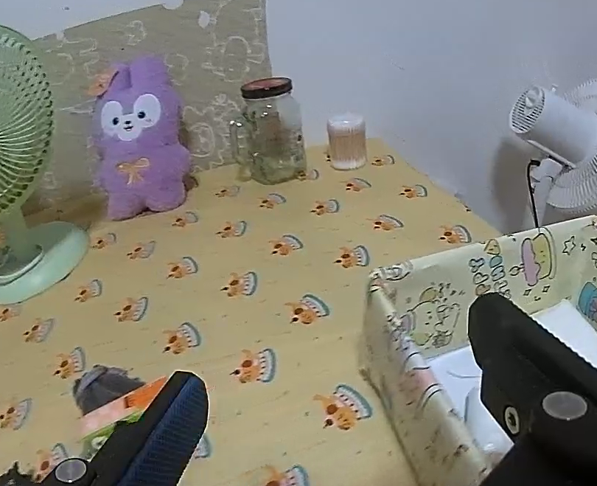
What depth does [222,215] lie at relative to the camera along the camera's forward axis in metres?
0.586

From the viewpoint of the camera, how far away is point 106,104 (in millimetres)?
587

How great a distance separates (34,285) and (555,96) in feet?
2.693

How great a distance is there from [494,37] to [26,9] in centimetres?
80.7

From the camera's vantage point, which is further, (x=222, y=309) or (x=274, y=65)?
(x=274, y=65)

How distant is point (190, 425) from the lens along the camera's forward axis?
0.345 feet

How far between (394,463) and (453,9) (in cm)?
73.0

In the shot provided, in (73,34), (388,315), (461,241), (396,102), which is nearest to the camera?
(388,315)

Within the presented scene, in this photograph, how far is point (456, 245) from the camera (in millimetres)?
458

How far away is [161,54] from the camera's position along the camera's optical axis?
62.7 centimetres

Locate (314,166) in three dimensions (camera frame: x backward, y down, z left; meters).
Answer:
(-0.691, -0.117, -0.023)

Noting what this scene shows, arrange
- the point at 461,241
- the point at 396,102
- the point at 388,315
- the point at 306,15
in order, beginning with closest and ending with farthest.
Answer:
the point at 388,315
the point at 461,241
the point at 306,15
the point at 396,102

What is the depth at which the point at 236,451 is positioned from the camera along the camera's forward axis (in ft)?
0.944

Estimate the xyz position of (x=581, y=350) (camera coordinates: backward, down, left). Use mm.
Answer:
(-265, 76, -194)

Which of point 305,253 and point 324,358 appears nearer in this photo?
point 324,358

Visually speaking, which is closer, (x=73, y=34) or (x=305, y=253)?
(x=305, y=253)

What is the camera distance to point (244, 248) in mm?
509

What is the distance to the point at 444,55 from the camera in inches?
28.83

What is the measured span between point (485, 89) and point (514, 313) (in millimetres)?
821

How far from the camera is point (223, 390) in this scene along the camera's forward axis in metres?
0.338

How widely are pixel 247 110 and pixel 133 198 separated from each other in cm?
19.8

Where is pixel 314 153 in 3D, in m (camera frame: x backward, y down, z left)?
(-0.729, -0.144, -0.024)

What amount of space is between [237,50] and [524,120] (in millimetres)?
483
